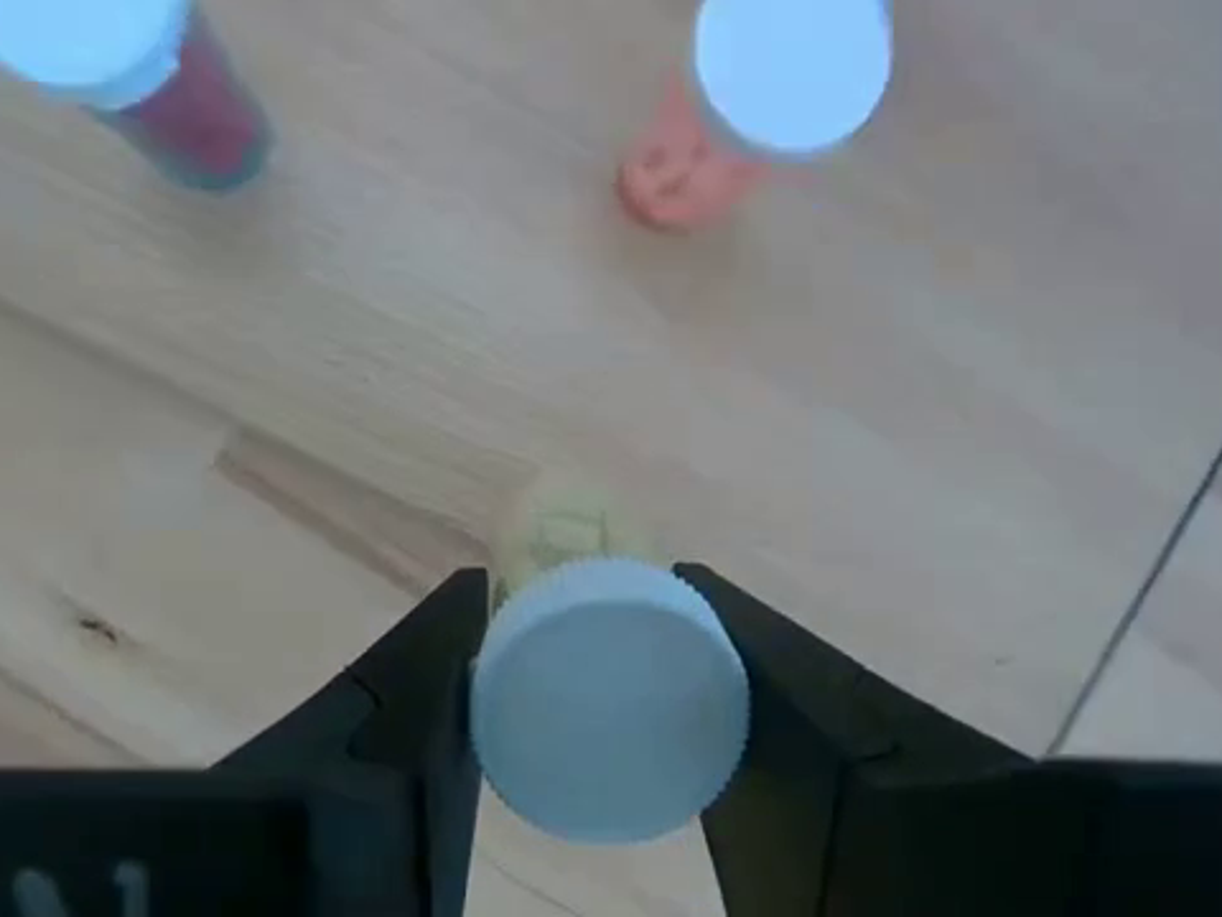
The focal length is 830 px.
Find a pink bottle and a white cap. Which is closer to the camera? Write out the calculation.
Pink bottle: at (777, 92), depth: about 10.8 cm
White cap: at (607, 691), depth: about 7.7 cm
Comparison: 7.7 < 10.8
Closer: white cap
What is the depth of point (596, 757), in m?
0.08
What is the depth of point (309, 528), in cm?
21.7
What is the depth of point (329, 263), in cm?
16.9
